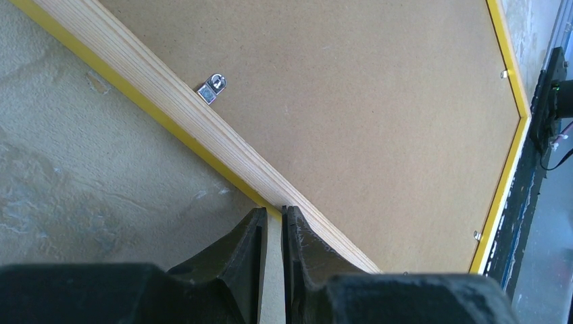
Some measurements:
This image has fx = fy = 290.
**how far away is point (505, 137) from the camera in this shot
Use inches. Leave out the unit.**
14.5

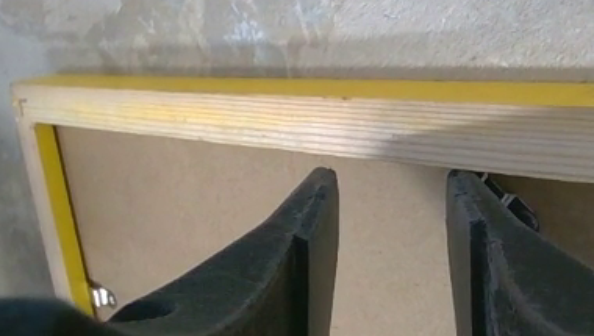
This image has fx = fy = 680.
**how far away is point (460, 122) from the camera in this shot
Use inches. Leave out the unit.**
5.4

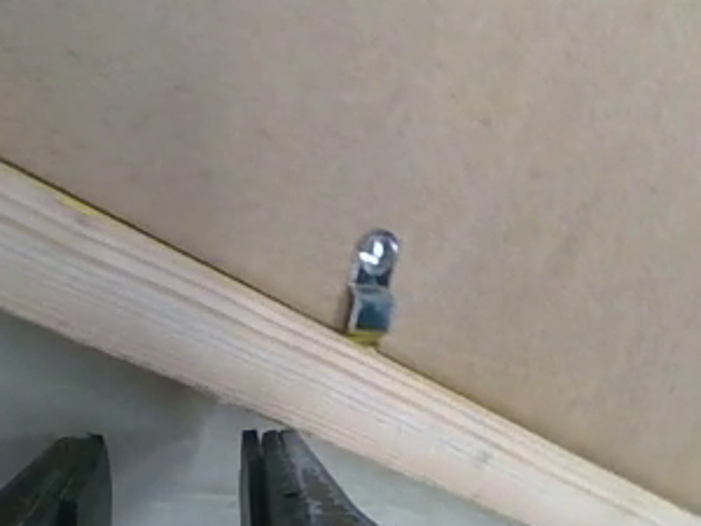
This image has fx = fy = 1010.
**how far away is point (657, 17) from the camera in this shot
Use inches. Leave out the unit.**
7.2

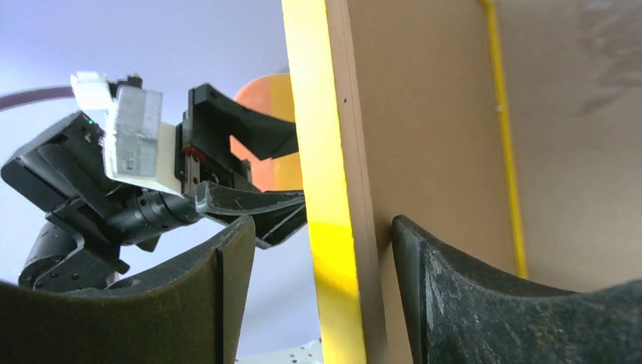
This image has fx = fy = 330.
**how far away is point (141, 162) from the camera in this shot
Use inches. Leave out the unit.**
7.8

